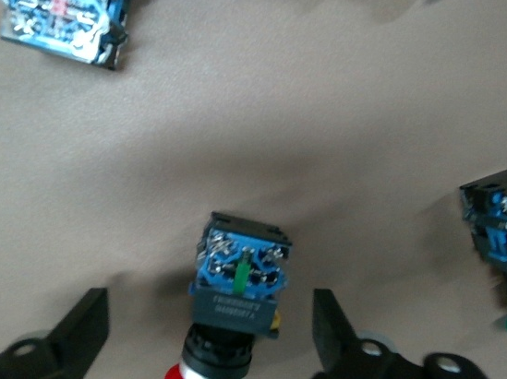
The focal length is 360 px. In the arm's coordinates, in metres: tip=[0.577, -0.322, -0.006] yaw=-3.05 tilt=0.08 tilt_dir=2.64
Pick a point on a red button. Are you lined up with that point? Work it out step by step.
Red button: pixel (235, 298)
Where the gripper would land: (211, 297)
Gap right in the image ~ 0.010 m
Gap up in the image ~ 0.012 m
Image right, in the arm's axes = (cos(yaw), sin(yaw)) = (cos(-3.05), sin(-3.05)) = (-0.996, -0.091)
Image up, in the arm's axes = (-sin(yaw), cos(yaw)) = (0.091, -0.996)
Move = gap right * image right + gap up * image up = 0.010 * (-0.996, -0.091) + 0.012 * (0.091, -0.996) = (-0.009, -0.013) m
Goal = tip + move = (0.577, -0.322) + (-0.009, -0.013) = (0.568, -0.335) m
Distance to move = sqrt((-0.009)**2 + (-0.013)**2) = 0.016 m
Lined up (within 0.02 m)? 0.016 < 0.02, so yes
